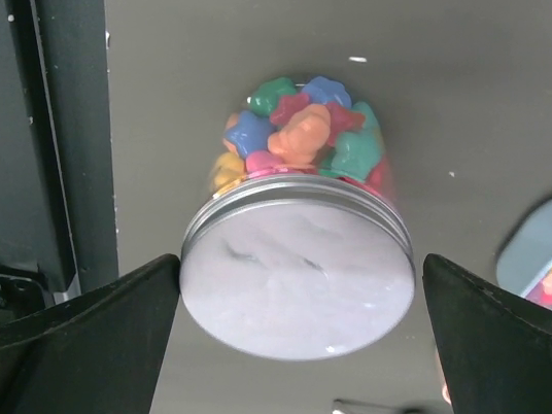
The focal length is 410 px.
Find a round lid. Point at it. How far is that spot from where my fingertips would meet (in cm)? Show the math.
Where the fingertips would meet: at (301, 262), depth ≈ 14.9 cm
Round lid: at (287, 280), depth ≈ 13.9 cm
Ahead = object depth - fingertip depth = 13.9 - 14.9 = -1.0 cm
Right of the fingertips ≈ -0.5 cm
Down from the fingertips ≈ 0.5 cm
Straight-line distance = √(ahead² + right² + down²) = √((-1.0)² + (-0.5)² + 0.5²) = 1.2 cm
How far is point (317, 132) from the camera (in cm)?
17.3
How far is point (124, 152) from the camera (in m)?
0.228
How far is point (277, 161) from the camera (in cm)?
17.7
